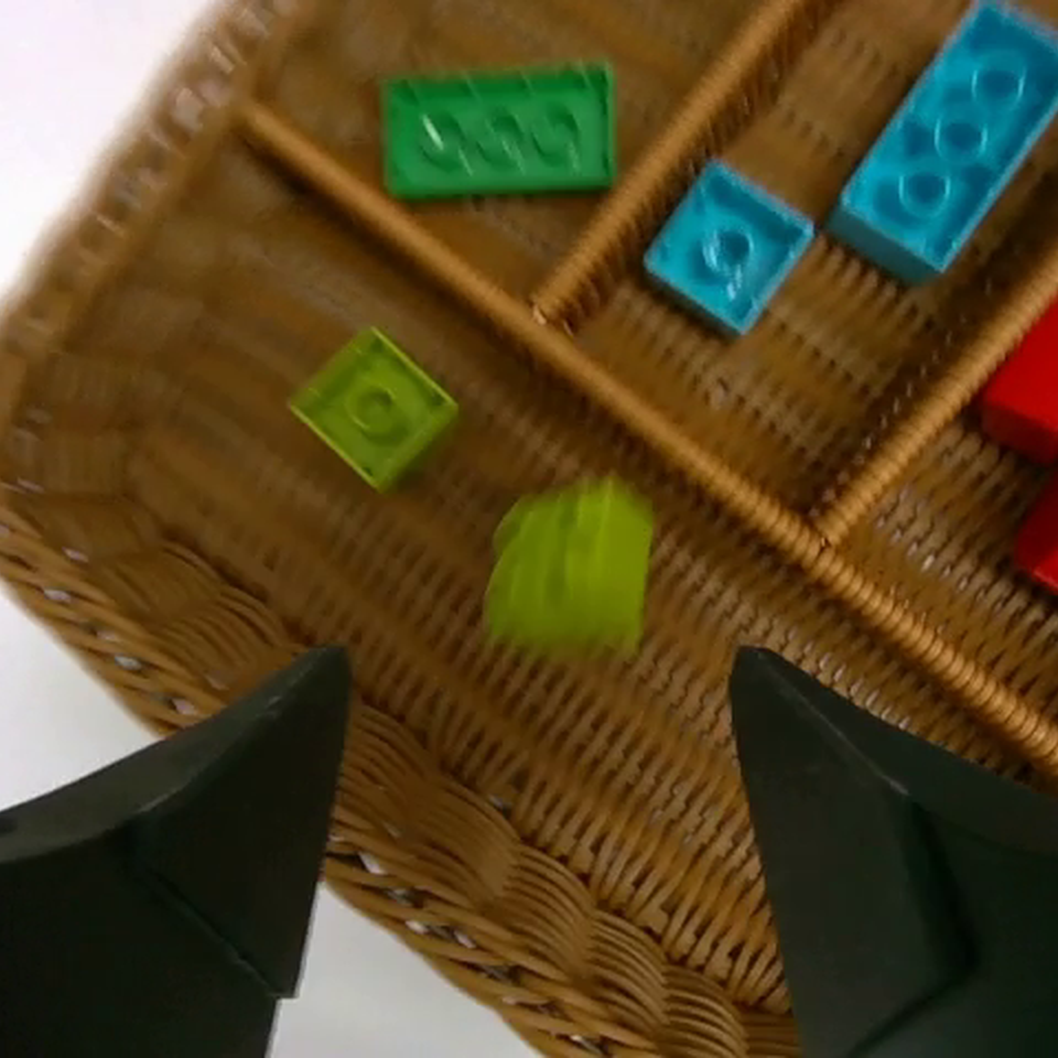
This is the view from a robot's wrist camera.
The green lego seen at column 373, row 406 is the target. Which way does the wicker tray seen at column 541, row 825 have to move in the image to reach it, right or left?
left
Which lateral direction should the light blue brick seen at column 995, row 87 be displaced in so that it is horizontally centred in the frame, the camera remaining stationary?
left
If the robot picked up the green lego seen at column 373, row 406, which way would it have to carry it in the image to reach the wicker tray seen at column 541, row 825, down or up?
down
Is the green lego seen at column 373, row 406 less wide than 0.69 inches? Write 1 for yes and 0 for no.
0
